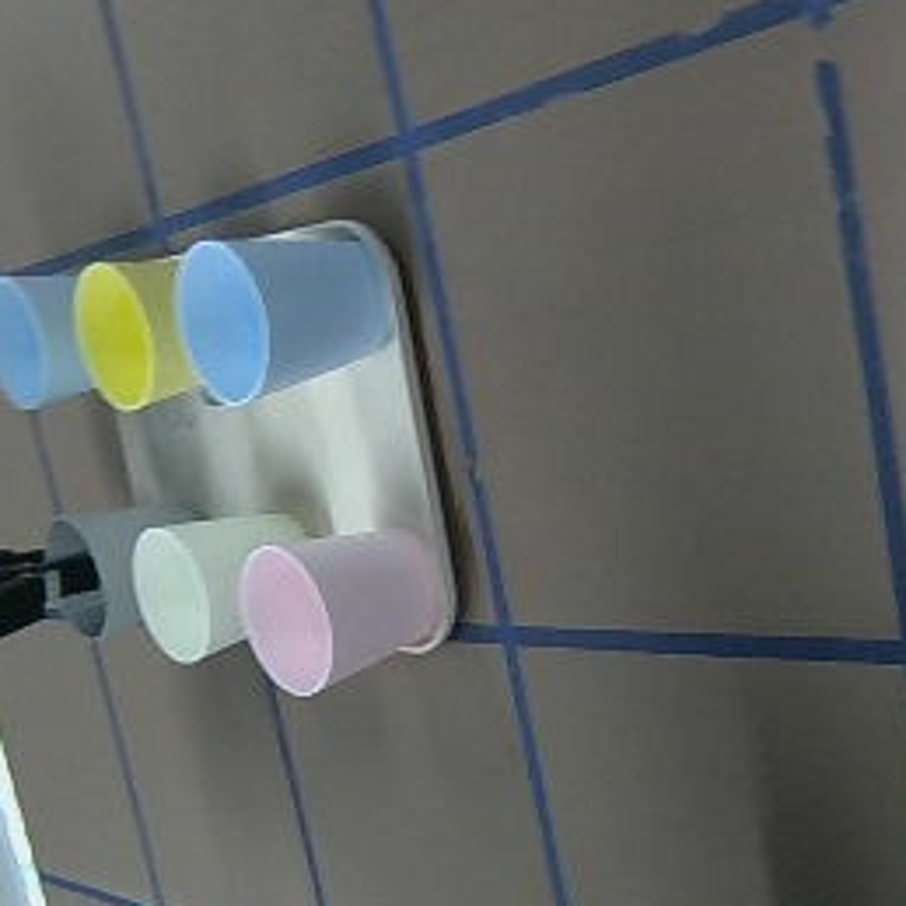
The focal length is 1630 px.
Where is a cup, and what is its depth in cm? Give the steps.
Location: (348, 599)
Opposite edges: (247, 627), (441, 597)
Apparent span = √((441 − 247)² + (627 − 597)²) = 196 px
Real span ≈ 10.0 cm
Distance = focal length × real span / apparent span = 1630 × 10.0 / 196 = 83.2 cm
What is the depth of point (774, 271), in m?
0.613
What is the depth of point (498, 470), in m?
0.773
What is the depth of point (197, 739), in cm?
109.7
